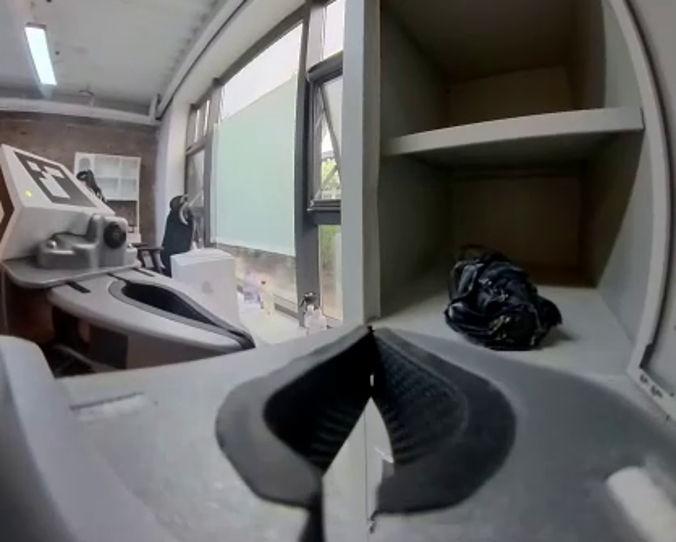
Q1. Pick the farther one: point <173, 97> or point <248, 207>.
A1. Point <173, 97>.

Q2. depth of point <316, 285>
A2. 1.52 m.

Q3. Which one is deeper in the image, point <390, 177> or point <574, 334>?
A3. Point <390, 177>.

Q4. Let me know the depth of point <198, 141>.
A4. 2.68 m.

